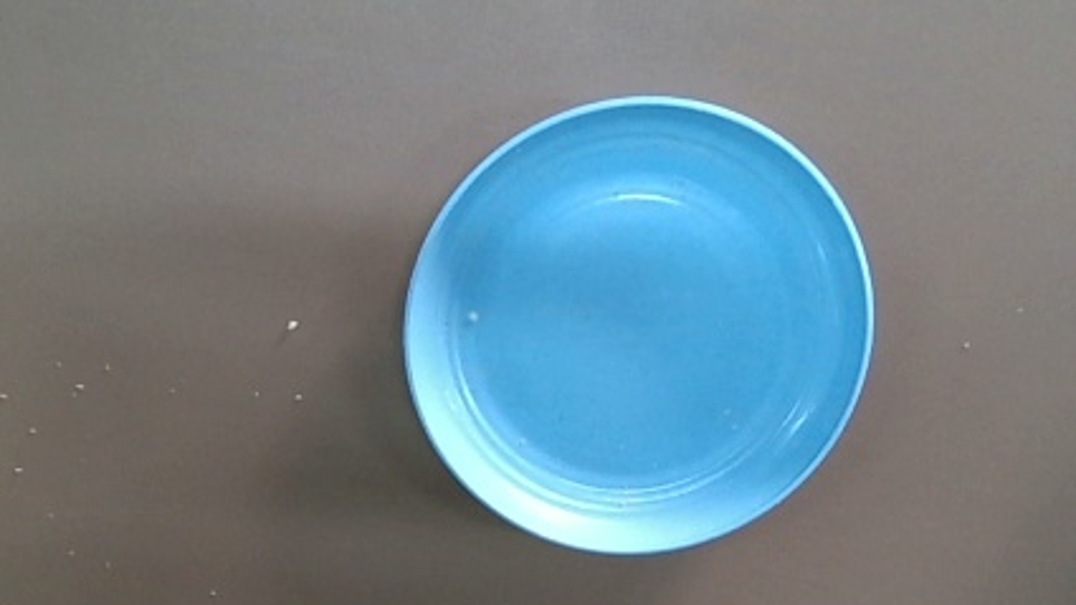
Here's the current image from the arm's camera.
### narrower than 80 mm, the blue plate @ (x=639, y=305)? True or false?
False.

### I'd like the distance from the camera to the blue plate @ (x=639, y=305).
431 mm.

